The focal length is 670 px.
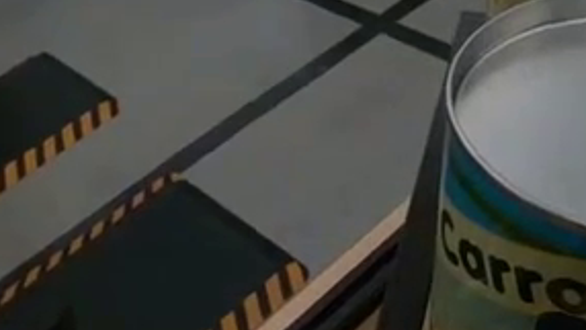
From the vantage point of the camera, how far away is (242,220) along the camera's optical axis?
1586 mm

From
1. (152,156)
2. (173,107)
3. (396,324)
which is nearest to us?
(396,324)

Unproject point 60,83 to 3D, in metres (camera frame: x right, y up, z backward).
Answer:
(-0.732, 0.255, -2.082)

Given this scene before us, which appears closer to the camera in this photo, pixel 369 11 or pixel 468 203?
pixel 468 203

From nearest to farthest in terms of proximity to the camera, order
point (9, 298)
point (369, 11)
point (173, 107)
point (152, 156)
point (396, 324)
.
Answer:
point (396, 324), point (9, 298), point (152, 156), point (173, 107), point (369, 11)

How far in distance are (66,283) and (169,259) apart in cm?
24.2

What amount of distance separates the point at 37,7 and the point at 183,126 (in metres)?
0.974

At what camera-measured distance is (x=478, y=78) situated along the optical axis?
0.122 metres

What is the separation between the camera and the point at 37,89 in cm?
206.6

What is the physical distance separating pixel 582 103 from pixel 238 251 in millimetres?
1423

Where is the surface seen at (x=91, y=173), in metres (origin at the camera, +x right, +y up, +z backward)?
(-0.543, -0.023, -1.763)

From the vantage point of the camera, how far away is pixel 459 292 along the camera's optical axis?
0.123m

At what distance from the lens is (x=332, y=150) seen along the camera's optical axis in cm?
173.5

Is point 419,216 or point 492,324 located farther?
point 419,216

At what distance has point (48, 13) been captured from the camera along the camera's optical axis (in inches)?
94.75

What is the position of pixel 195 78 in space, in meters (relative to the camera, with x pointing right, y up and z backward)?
(-0.297, 0.257, -2.034)

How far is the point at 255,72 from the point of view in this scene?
2022mm

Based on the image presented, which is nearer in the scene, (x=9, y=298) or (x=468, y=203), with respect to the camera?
(x=468, y=203)

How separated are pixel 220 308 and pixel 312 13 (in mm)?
1172

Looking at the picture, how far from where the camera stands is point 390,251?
38.6 cm

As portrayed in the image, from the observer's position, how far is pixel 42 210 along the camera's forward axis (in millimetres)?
1673

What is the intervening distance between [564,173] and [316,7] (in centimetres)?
220.8

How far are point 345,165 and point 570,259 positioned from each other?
5.235ft
